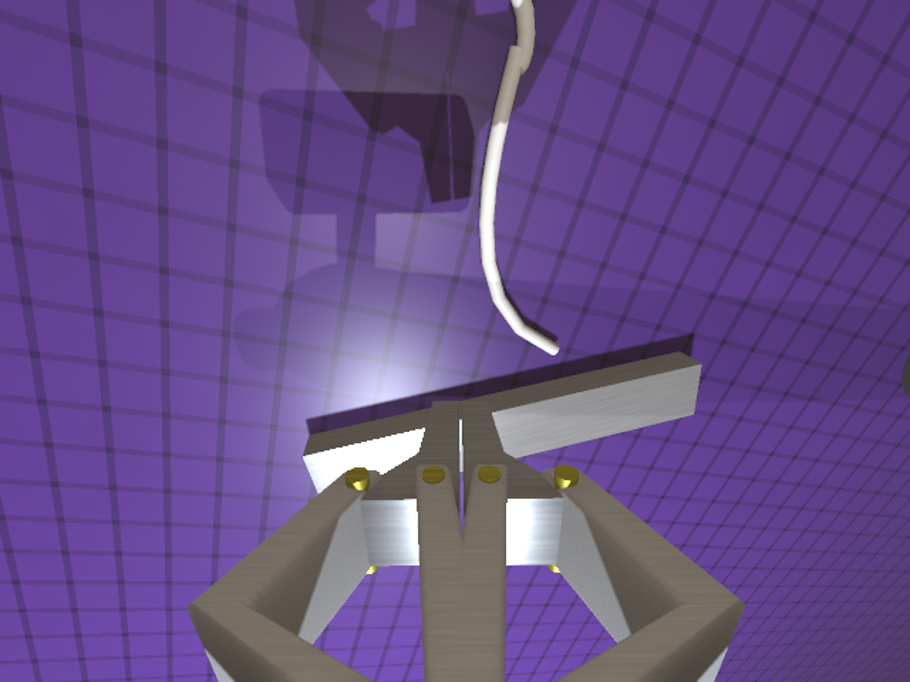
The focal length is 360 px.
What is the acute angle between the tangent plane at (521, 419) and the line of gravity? around 90°
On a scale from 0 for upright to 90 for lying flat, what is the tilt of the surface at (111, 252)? around 90°
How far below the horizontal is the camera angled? around 65°
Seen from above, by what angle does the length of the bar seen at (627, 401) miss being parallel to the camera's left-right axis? around 9°
